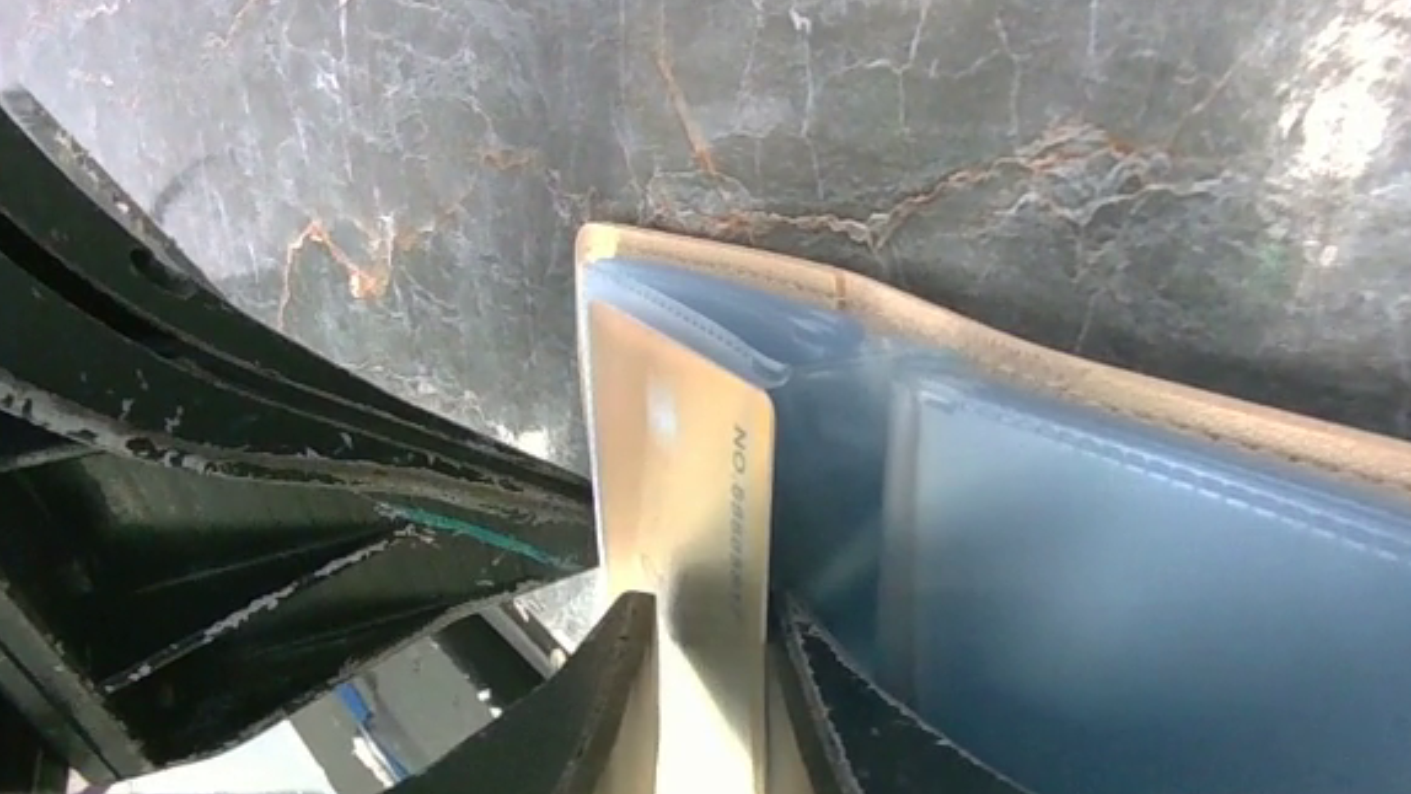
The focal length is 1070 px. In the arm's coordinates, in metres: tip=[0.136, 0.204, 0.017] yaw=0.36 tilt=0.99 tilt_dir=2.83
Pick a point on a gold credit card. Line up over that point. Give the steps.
Gold credit card: pixel (677, 419)
Going straight down, the gripper lands at: (711, 612)
Offset right in the picture: about -0.002 m
Offset up in the picture: about 0.029 m
Picture right, in the arm's axes = (cos(yaw), sin(yaw)) = (cos(0.36), sin(0.36)) = (0.936, 0.352)
Picture up, in the arm's axes = (-sin(yaw), cos(yaw)) = (-0.352, 0.936)
Move = offset right * picture right + offset up * picture up = -0.002 * (0.936, 0.352) + 0.029 * (-0.352, 0.936) = (-0.012, 0.026) m
New position = tip + move = (0.136, 0.204) + (-0.012, 0.026) = (0.124, 0.230) m
Length of the move = sqrt((-0.012)^2 + 0.026^2) = 0.029 m
Lined up before moving (within 0.02 m)? 0.029 >= 0.02, so no
